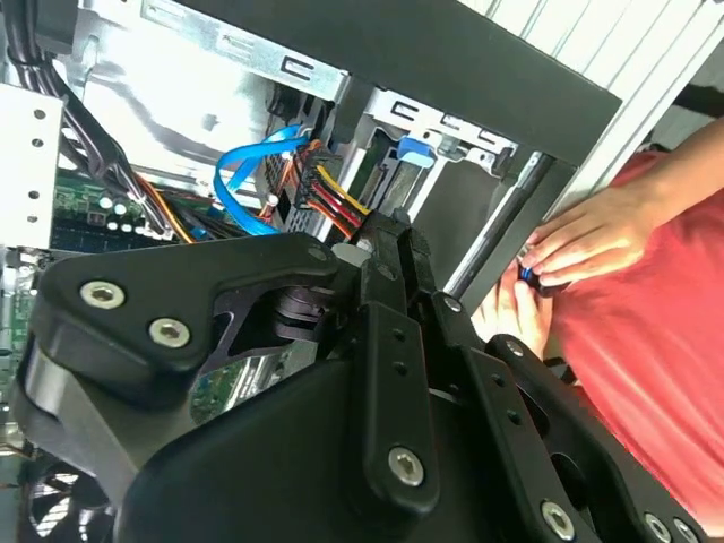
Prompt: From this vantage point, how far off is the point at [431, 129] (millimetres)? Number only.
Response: 201

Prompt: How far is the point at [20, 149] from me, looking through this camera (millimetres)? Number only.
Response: 149

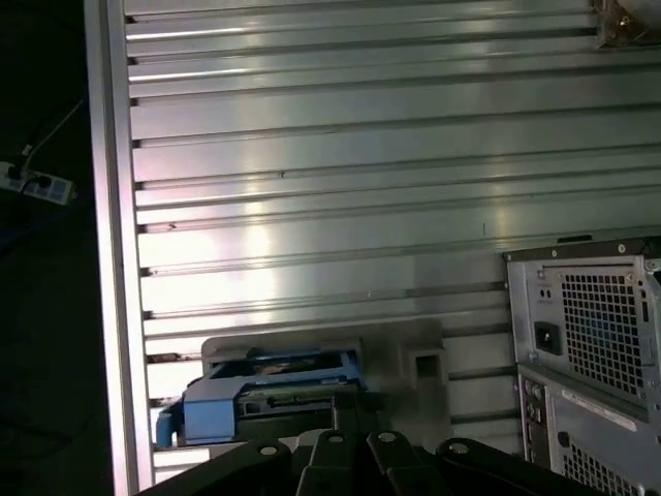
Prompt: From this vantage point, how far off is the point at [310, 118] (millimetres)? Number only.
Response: 383

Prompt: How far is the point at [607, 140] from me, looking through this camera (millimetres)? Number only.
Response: 387

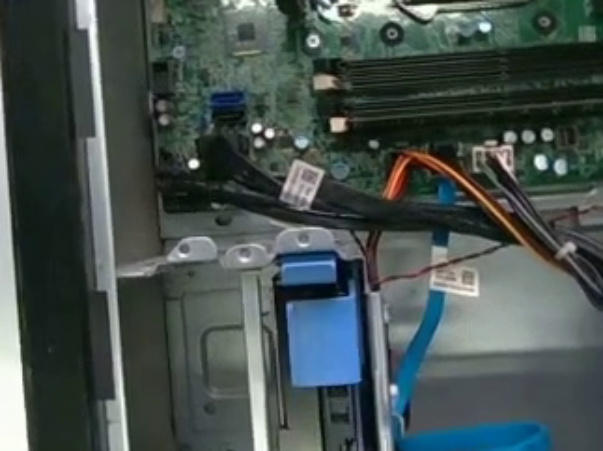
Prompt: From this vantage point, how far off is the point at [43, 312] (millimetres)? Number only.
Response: 212

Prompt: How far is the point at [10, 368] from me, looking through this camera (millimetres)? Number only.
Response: 393

